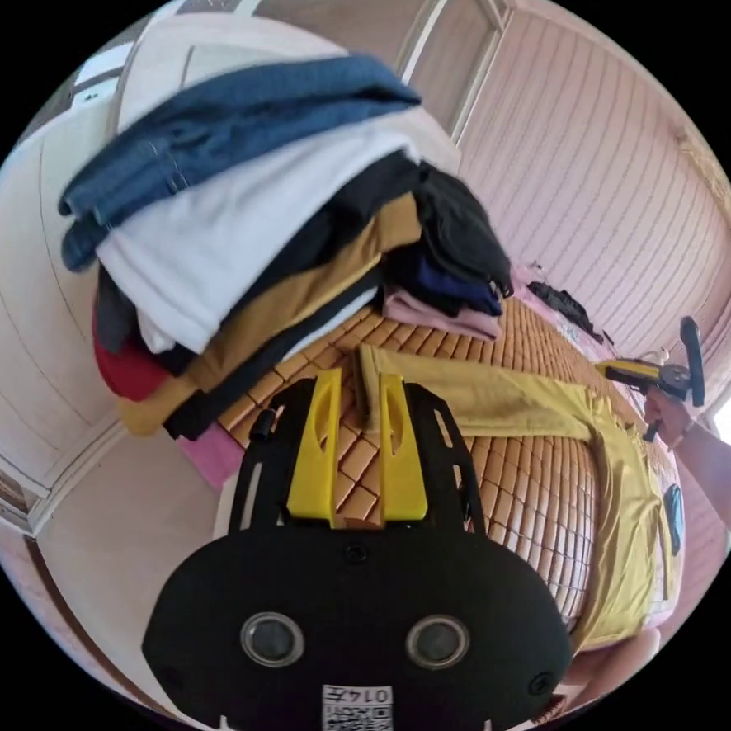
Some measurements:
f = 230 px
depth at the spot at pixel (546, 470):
12.9 inches
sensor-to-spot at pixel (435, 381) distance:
15.0 inches
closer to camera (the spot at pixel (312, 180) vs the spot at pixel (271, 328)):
the spot at pixel (312, 180)
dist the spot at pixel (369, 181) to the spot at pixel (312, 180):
2.2 inches
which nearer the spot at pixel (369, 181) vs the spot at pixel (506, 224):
the spot at pixel (369, 181)
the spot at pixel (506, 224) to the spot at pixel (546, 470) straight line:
84.6 inches
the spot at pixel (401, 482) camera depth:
2.7 inches
